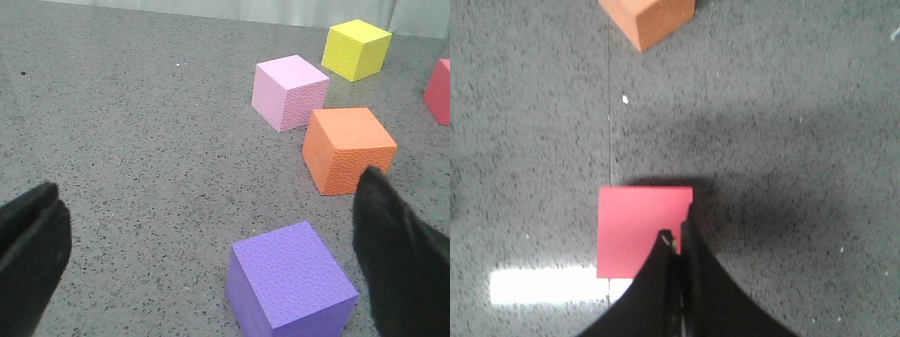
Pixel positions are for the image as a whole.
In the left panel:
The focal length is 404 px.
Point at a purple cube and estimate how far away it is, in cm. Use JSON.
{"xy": [292, 286], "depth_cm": 24.9}
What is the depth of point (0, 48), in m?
0.592
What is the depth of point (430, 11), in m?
0.682
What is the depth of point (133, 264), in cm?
32.0
